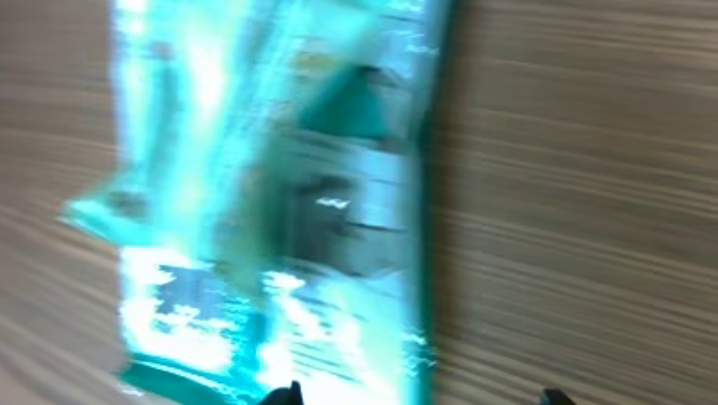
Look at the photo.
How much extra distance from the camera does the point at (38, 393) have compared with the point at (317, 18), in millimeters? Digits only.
179
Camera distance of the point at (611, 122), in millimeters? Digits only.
156
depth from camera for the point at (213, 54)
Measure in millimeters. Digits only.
194
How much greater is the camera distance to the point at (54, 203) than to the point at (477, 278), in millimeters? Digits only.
108
